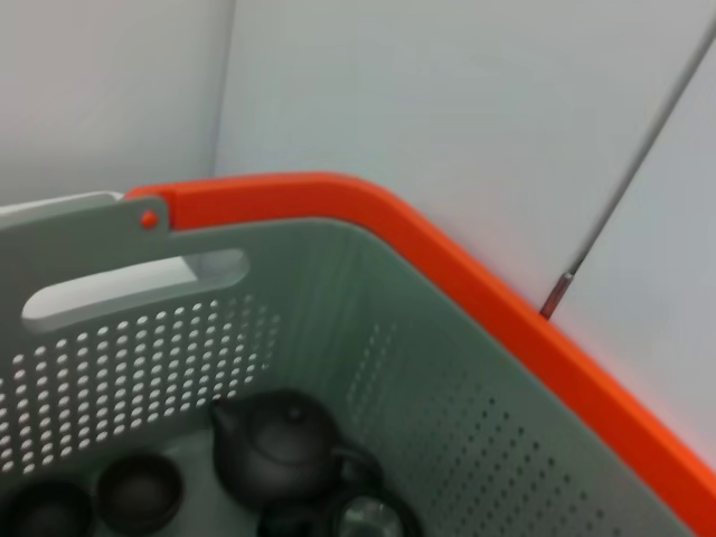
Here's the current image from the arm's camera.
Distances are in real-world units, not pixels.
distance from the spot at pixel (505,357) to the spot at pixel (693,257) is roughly 93 millimeters
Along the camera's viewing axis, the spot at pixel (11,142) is 597 millimeters out.
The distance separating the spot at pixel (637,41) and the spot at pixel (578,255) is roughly 97 millimeters.
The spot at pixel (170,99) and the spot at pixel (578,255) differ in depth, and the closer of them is the spot at pixel (578,255).
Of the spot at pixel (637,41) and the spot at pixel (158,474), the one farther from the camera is the spot at pixel (158,474).
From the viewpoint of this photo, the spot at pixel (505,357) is 325 millimeters away.
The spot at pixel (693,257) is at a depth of 283 millimeters.
